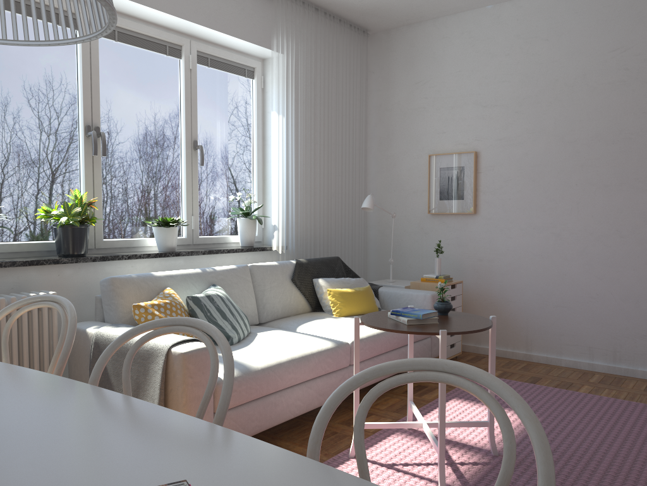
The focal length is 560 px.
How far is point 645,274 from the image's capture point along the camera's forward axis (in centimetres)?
403

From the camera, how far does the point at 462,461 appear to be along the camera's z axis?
2642 millimetres

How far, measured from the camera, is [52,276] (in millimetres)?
3033

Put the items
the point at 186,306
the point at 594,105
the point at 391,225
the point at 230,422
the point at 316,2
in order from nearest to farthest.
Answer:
the point at 230,422
the point at 186,306
the point at 594,105
the point at 316,2
the point at 391,225

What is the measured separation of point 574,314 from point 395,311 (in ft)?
7.78

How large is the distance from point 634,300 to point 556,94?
165cm

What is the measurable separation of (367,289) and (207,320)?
1.43 metres

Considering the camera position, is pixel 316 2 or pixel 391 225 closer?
pixel 316 2

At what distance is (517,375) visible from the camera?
413cm

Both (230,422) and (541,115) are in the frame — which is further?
(541,115)

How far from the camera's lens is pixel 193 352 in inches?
93.6

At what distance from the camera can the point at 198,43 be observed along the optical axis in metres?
4.02

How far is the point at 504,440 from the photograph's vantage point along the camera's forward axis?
2.60 ft

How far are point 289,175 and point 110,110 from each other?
4.63ft

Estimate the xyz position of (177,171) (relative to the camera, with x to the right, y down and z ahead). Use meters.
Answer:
(-1.04, -0.57, 3.97)

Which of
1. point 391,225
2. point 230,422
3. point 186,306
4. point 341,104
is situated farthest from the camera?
point 391,225

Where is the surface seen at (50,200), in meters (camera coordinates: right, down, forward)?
(-1.59, -0.30, 3.27)

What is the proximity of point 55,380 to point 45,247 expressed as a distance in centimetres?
217

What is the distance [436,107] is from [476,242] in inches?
48.9

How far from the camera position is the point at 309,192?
15.1 ft

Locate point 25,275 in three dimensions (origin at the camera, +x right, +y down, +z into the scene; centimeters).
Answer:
(-155, 12, 292)

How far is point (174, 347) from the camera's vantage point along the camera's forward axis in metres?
2.40
